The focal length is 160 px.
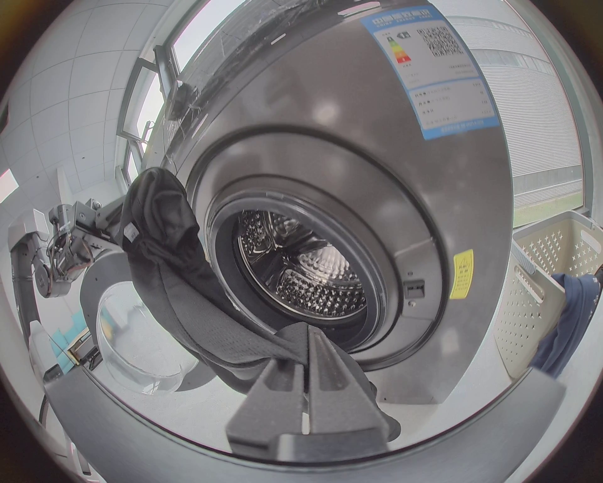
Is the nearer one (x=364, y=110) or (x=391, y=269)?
(x=364, y=110)

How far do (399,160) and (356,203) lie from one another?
0.051 meters

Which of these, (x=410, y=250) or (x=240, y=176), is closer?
(x=410, y=250)

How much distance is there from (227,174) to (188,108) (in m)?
0.108

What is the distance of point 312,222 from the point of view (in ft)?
0.535

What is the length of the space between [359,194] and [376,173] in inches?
0.94

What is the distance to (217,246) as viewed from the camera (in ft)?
0.938

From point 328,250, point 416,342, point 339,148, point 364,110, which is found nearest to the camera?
point 364,110

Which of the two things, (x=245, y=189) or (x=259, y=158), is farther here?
(x=245, y=189)

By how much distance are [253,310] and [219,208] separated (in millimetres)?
252

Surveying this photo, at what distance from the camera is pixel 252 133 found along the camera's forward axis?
0.142m

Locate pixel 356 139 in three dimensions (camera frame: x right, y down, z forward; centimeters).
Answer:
(4.1, -7.7, 10.8)

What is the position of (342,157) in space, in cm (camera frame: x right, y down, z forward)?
(3.3, -6.8, 12.2)

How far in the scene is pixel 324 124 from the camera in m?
0.112

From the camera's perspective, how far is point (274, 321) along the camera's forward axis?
0.360 m

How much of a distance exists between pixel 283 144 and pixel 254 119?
40 millimetres

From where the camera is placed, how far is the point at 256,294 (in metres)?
0.386

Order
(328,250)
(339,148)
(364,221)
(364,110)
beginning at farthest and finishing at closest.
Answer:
(328,250) > (364,221) > (339,148) > (364,110)

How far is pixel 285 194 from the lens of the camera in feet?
0.541

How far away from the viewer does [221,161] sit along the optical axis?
182 mm

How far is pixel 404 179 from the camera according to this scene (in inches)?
4.16

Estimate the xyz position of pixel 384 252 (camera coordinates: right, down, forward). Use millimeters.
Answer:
(81, 11, 148)

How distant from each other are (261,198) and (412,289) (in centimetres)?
19.2
